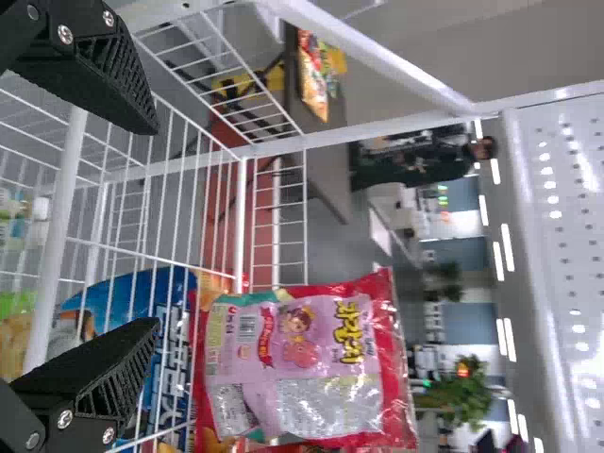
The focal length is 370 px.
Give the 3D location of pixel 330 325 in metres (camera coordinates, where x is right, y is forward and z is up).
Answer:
(0.025, 0.378, -0.103)

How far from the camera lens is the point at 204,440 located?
1.206 ft

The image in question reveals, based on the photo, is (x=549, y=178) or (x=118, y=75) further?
(x=549, y=178)

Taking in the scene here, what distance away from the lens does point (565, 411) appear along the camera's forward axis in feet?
1.082

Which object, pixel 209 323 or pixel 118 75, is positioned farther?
pixel 209 323

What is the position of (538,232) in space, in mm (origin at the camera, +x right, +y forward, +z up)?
(234, 372, -8)

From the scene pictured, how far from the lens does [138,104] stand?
135 mm

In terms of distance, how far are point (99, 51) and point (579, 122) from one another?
0.443 meters

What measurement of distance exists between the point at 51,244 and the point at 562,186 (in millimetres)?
460

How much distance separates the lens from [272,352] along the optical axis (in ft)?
1.195

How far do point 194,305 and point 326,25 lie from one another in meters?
0.318

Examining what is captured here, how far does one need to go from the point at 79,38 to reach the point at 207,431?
1.211 ft

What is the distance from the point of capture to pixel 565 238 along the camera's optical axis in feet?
1.190

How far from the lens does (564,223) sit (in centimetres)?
36.6

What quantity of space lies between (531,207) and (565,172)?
0.049 m

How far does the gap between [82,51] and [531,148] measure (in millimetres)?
423

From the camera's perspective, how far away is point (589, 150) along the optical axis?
1.222 feet

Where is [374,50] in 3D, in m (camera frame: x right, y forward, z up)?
(0.062, 0.336, 0.158)

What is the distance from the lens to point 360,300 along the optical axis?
39.7 cm

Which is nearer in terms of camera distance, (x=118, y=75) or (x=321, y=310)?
(x=118, y=75)

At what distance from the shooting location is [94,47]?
0.109 m
